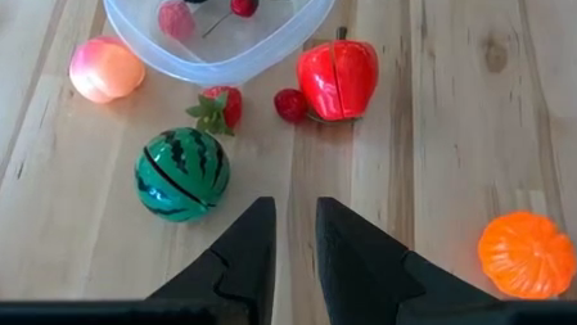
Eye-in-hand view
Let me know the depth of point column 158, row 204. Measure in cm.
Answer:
around 25.4 cm
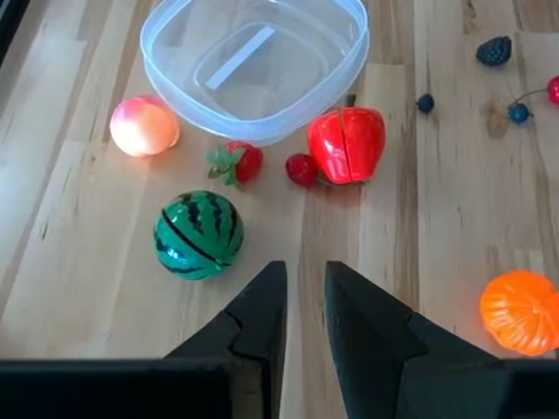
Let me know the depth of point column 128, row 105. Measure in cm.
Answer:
around 30.9 cm
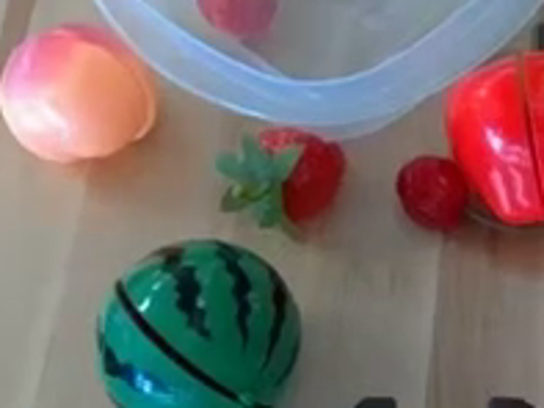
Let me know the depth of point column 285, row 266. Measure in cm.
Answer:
around 31.8 cm
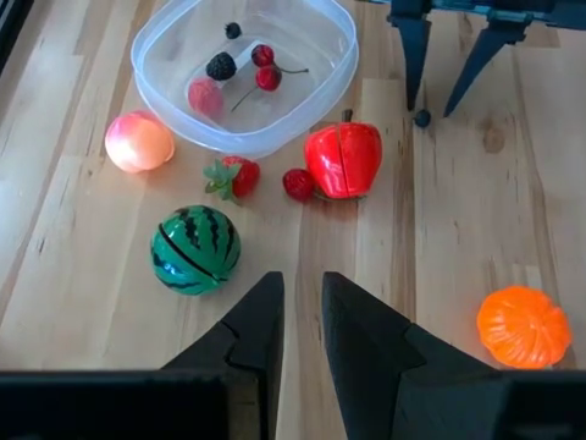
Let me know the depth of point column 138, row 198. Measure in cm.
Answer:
around 32.6 cm
